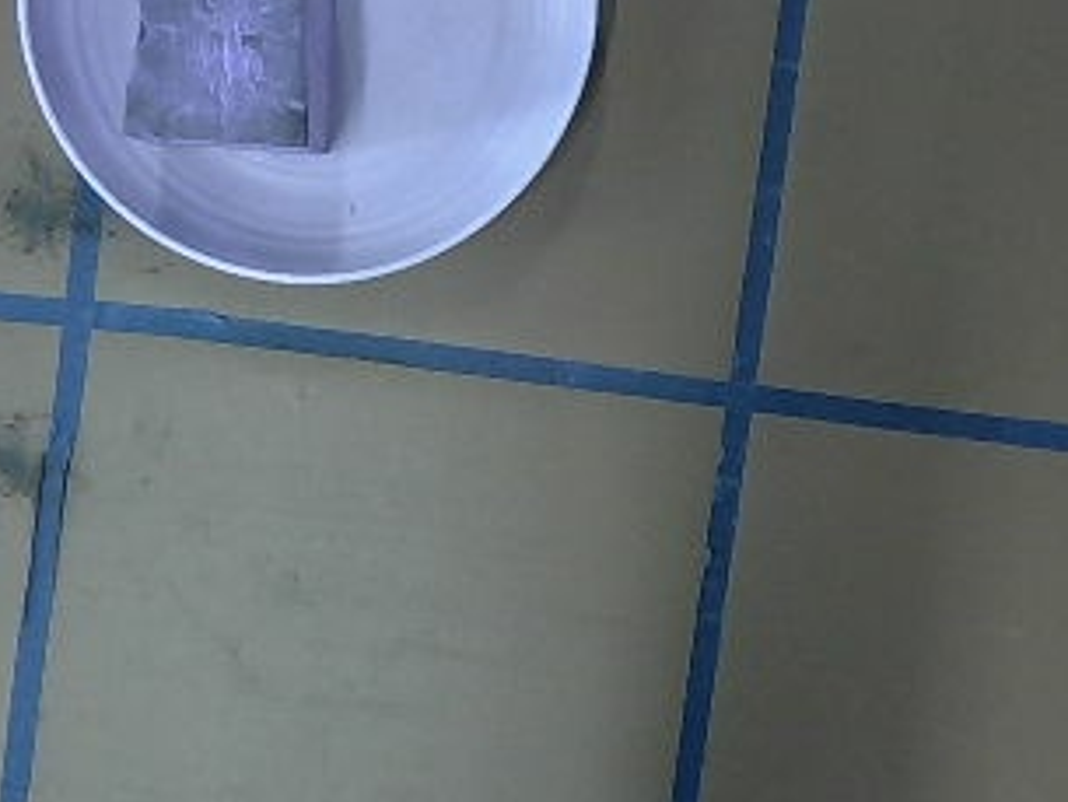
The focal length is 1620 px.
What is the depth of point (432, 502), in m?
0.59
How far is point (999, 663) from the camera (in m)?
0.59
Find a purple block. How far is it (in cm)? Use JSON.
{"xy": [236, 50], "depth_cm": 52.0}
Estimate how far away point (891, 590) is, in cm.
59.1
